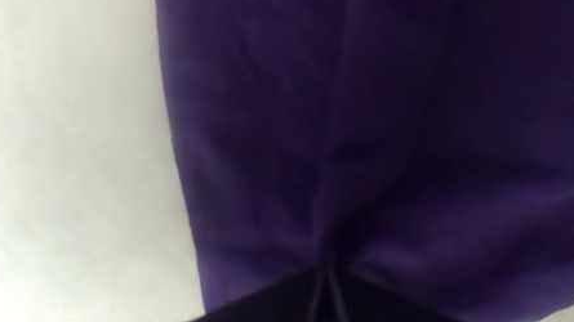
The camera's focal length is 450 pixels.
(1) How far away from the viewer does pixel <88, 32> sit?
A. 466 millimeters
B. 119 millimeters
C. 60 millimeters
D. 235 millimeters
Solution: B
(2) Say the depth of the dark shirt at <535, 106>.
A. 155 millimeters
B. 250 millimeters
C. 402 millimeters
D. 96 millimeters
Solution: A
(3) Guess how far pixel <142, 16> is from the lens.
A. 77 millimeters
B. 29 millimeters
C. 124 millimeters
D. 47 millimeters
Solution: C
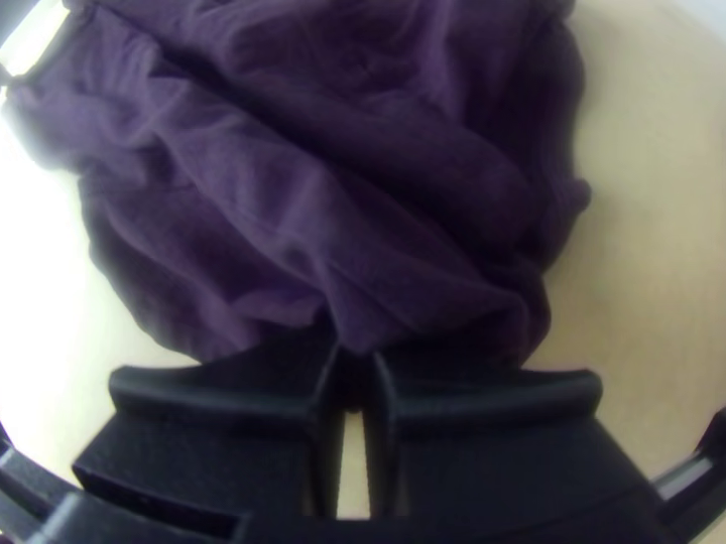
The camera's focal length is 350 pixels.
(4) How far away from the viewer does pixel <562, 68> sit?
A. 127 millimeters
B. 65 millimeters
C. 476 millimeters
D. 245 millimeters
Solution: A
(5) Say the depth of pixel <433, 41>.
A. 118 millimeters
B. 190 millimeters
Solution: A
(6) Guess how far pixel <624, 105> is from the lens.
A. 131 millimeters
B. 224 millimeters
C. 650 millimeters
D. 381 millimeters
Solution: A
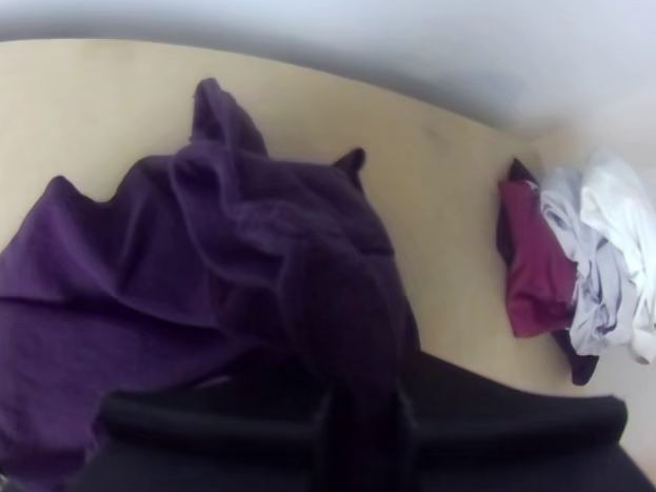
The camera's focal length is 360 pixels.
(7) How far away from the viewer does pixel <440, 104> sit?
A. 141 millimeters
B. 583 millimeters
C. 287 millimeters
Solution: B
(8) Say the depth of pixel <568, 259>.
A. 351 millimeters
B. 246 millimeters
Solution: A
(9) Guess how far pixel <503, 141> is from the lens.
A. 1516 millimeters
B. 462 millimeters
C. 255 millimeters
D. 836 millimeters
Solution: B
